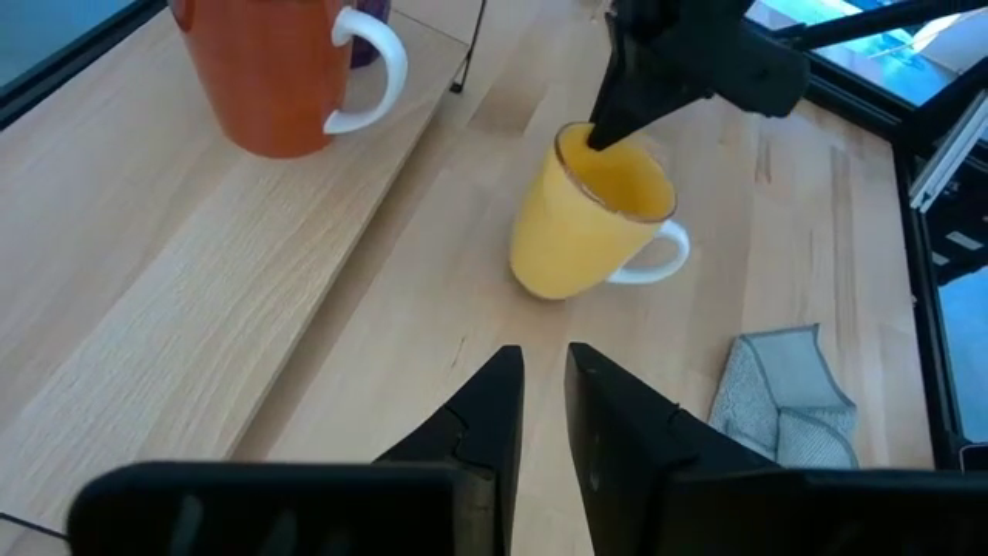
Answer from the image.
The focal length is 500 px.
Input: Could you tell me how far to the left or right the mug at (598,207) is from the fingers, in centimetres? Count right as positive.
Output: +4.4
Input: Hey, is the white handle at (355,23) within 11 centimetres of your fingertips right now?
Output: nope
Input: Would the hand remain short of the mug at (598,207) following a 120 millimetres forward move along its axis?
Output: yep
